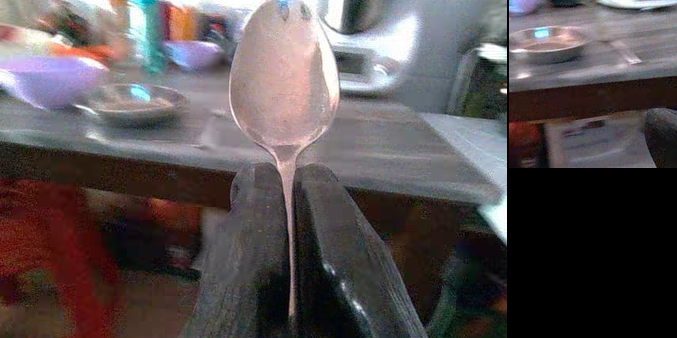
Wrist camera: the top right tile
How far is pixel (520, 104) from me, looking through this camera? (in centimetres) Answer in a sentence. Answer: The estimated depth of pixel (520, 104) from the camera is 36.1 cm.
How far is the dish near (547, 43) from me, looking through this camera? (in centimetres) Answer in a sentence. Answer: The estimated depth of the dish near (547, 43) from the camera is 47.9 cm.
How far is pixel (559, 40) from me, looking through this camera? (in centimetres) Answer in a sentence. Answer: The estimated depth of pixel (559, 40) from the camera is 48.7 cm.
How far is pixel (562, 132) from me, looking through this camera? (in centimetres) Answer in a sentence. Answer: The estimated depth of pixel (562, 132) from the camera is 96.7 cm.
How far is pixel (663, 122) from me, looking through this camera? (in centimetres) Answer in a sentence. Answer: The estimated depth of pixel (663, 122) from the camera is 9.5 cm.
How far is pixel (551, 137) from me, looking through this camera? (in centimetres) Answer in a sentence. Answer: The estimated depth of pixel (551, 137) from the camera is 97.0 cm.
